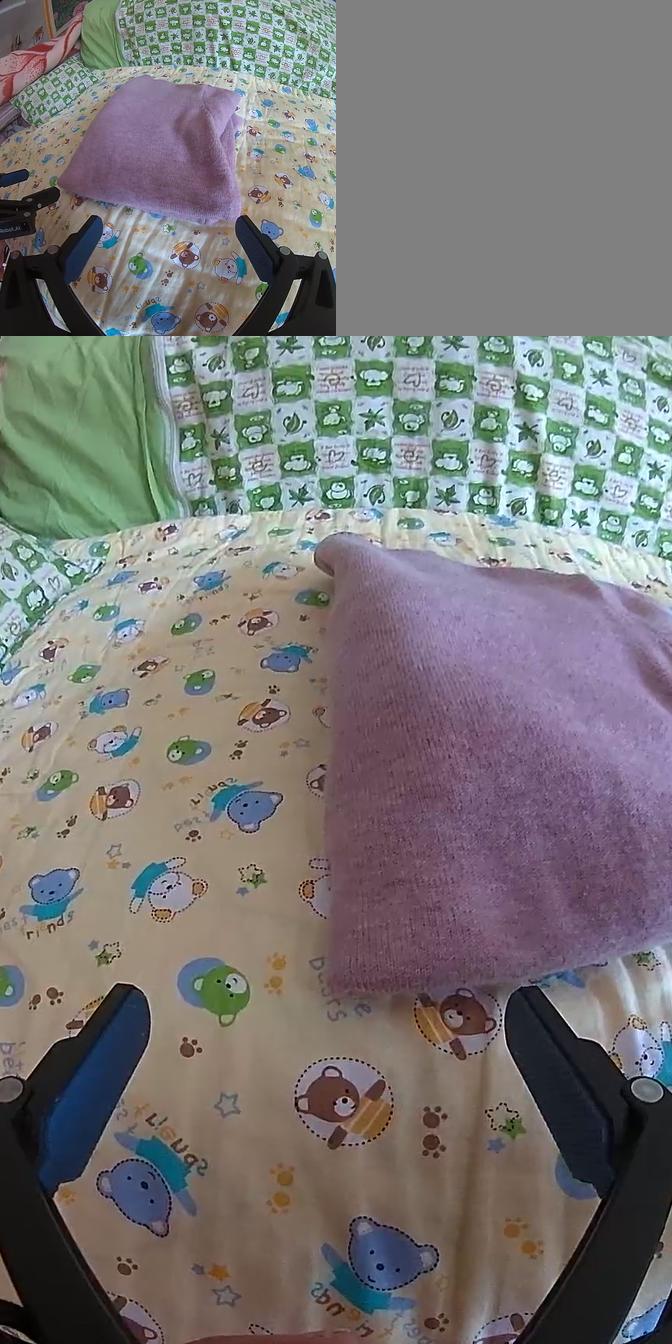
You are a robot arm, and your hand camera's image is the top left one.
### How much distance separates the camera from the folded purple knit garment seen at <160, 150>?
I'd estimate 163mm.

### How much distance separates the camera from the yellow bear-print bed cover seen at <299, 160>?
I'd estimate 188mm.

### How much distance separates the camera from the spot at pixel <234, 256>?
I'd estimate 126mm.

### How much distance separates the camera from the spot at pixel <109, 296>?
I'd estimate 110mm.

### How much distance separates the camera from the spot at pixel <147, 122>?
I'd estimate 193mm.

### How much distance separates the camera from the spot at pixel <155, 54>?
I'd estimate 441mm.

